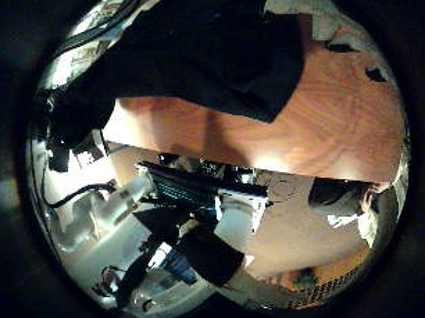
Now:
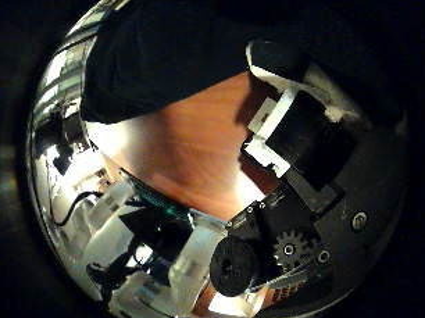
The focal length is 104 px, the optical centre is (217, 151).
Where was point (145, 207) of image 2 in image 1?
[161, 205]
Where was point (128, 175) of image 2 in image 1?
[148, 168]
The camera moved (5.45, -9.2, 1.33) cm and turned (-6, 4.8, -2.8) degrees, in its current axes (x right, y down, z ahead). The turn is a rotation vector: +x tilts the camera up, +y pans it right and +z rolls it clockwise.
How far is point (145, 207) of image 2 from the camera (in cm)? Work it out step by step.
Same point in image 1: (161, 205)
Lens distortion: too large to triangulate
Depth ~ 46.3 cm
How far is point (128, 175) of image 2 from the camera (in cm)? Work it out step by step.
Same point in image 1: (148, 168)
Lens distortion: too large to triangulate
Depth ~ 37.5 cm
